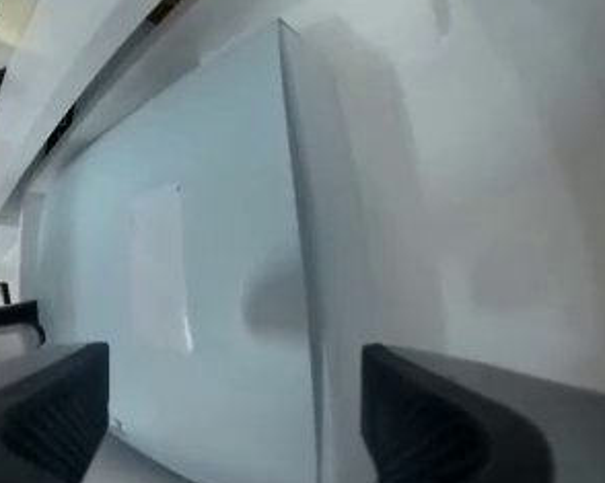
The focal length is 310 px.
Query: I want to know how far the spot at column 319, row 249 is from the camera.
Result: 12.5 cm.
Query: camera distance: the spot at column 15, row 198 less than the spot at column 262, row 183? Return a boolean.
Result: False
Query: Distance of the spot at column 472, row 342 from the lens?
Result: 14.1 cm.
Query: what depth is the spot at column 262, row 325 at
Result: 12.9 cm.
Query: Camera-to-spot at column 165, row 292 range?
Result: 16.1 cm.
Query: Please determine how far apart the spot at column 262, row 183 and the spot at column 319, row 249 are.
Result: 3.7 cm.
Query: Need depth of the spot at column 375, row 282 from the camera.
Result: 16.4 cm.
